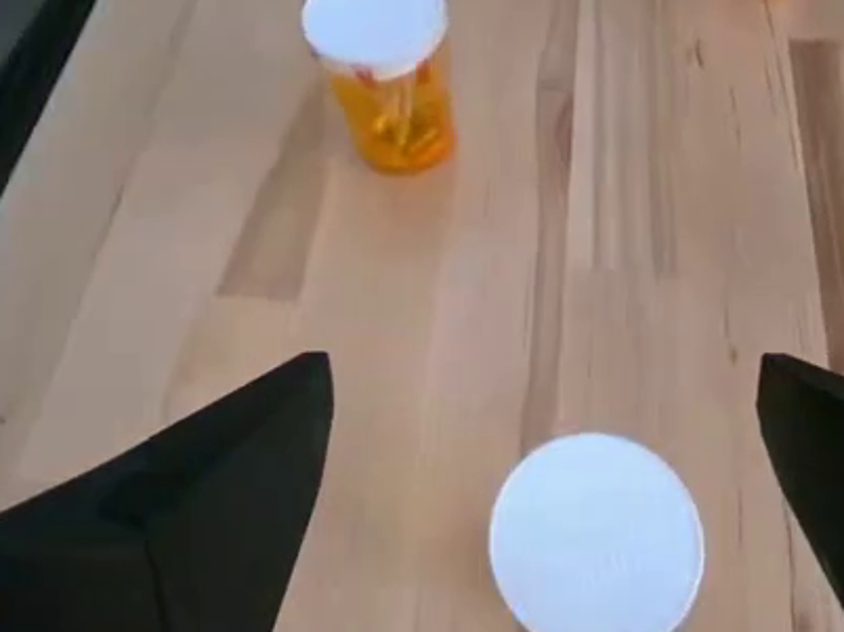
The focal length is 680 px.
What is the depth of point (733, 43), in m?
0.286
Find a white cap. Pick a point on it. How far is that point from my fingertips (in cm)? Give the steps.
Where the fingertips would meet: at (558, 375), depth ≈ 10.9 cm
White cap: at (597, 530), depth ≈ 14.3 cm
Forward = object depth − fingertip depth = 14.3 − 10.9 = 3.4 cm
Right of the fingertips ≈ 1.1 cm
Down from the fingertips ≈ 3.8 cm
Total distance = √(forward² + right² + down²) = √(3.4² + 1.1² + 3.8²) = 5.2 cm
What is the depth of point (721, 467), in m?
0.210
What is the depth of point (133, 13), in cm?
31.7
